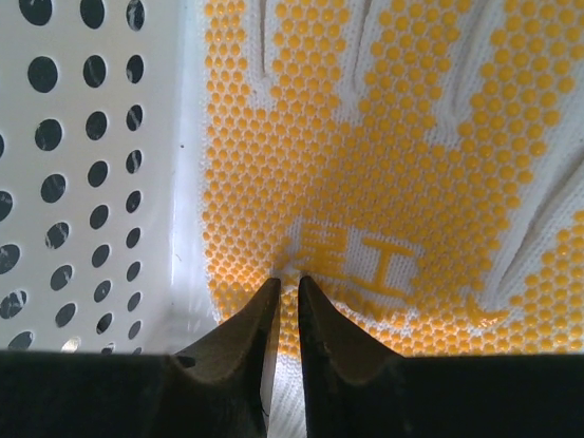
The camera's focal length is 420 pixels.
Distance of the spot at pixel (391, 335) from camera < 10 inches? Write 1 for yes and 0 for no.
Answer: 1
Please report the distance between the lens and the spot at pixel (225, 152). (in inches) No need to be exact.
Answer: approximately 5 inches
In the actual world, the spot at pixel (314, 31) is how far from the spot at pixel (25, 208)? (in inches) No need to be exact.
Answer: approximately 3 inches
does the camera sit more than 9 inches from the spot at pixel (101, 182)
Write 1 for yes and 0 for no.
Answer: 0
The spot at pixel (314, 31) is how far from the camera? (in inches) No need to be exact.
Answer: approximately 4 inches
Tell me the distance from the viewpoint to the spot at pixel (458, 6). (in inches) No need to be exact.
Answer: approximately 4 inches
